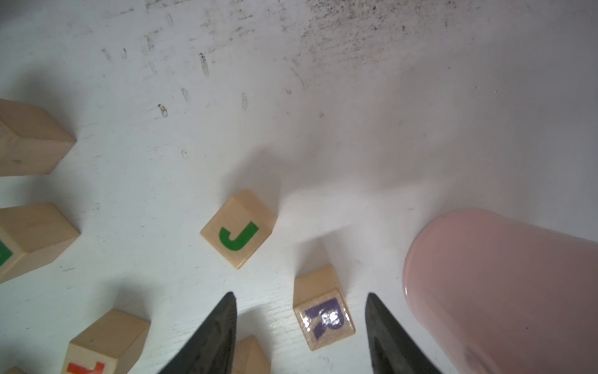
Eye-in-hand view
Is the pink cup at <498, 291> at a distance of less than 6 cm from the tips of the gripper fingers? Return a boolean.
False
